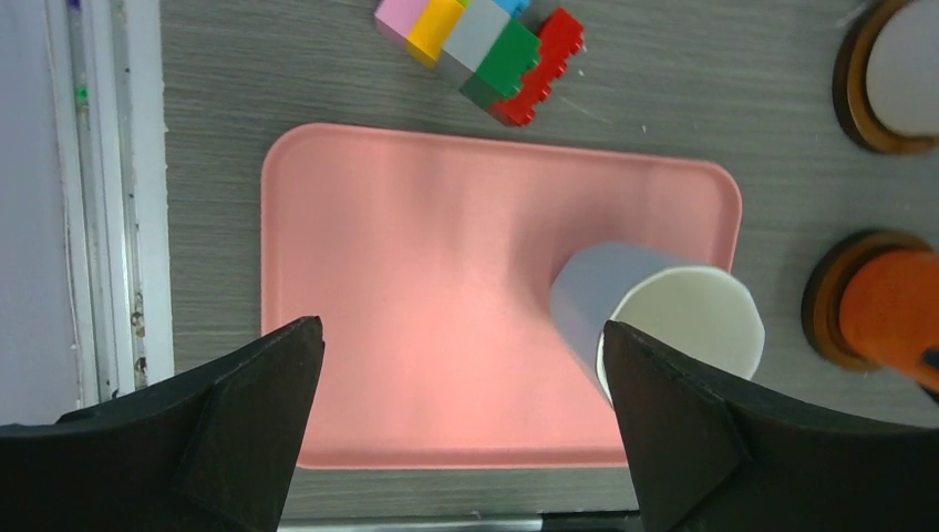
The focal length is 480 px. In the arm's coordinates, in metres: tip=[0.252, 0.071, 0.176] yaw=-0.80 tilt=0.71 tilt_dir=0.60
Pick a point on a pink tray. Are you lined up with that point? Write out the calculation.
Pink tray: at (425, 227)
Spot straight below the gripper: (430, 252)
Offset right in the picture ~ -0.002 m
Offset up in the picture ~ 0.016 m
Picture right, in the arm's axes = (cos(yaw), sin(yaw)) = (cos(-0.80), sin(-0.80)) = (0.697, -0.717)
Picture up, in the arm's axes = (-sin(yaw), cos(yaw)) = (0.717, 0.697)
Move = offset right * picture right + offset up * picture up = -0.002 * (0.697, -0.717) + 0.016 * (0.717, 0.697) = (0.010, 0.013) m
Target = tip + move = (0.252, 0.071) + (0.010, 0.013) = (0.262, 0.084) m
Distance to move = sqrt(0.010**2 + 0.013**2) = 0.016 m
Lined up (within 0.02 m)? 0.016 < 0.02, so yes
